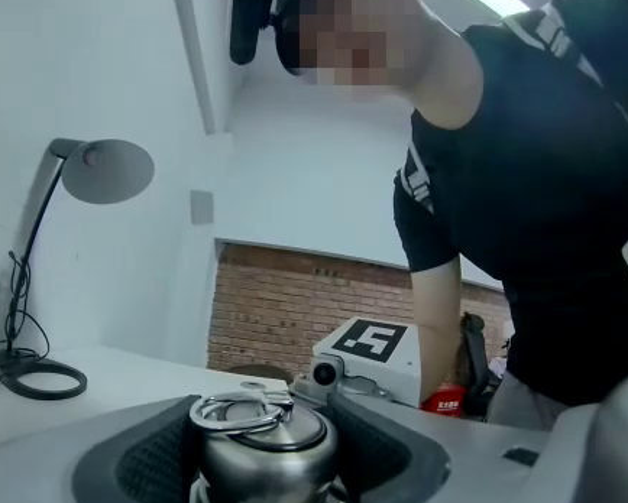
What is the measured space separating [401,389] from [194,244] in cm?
142.7

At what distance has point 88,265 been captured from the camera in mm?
422

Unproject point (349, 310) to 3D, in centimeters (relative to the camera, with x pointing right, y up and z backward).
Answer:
(28.1, -44.2, -165.6)

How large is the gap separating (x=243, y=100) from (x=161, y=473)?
2402 mm

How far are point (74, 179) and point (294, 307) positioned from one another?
1.458 m

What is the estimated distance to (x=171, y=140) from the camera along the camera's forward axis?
0.908 m

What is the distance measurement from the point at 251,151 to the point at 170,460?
73.76 inches

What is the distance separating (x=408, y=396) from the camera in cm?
13.1

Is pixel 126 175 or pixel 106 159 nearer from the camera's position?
pixel 106 159

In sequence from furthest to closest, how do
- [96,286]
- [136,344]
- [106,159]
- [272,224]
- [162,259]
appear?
1. [272,224]
2. [162,259]
3. [136,344]
4. [96,286]
5. [106,159]

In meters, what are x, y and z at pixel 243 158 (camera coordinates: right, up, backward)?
(-0.512, 0.740, -1.604)

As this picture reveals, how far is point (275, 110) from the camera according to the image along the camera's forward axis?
1.863 meters

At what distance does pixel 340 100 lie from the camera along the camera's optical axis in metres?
2.118

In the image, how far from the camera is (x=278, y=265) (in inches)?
63.26

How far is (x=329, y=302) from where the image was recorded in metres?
1.629

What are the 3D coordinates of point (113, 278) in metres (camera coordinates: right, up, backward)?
(-0.673, -0.066, -0.542)

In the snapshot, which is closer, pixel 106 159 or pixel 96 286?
pixel 106 159

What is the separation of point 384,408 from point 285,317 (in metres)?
1.505

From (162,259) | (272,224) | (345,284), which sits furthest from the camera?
(345,284)

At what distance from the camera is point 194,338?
112.7cm

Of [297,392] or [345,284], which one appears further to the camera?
[345,284]

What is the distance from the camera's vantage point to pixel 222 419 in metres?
0.070

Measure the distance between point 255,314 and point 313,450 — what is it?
4.911ft
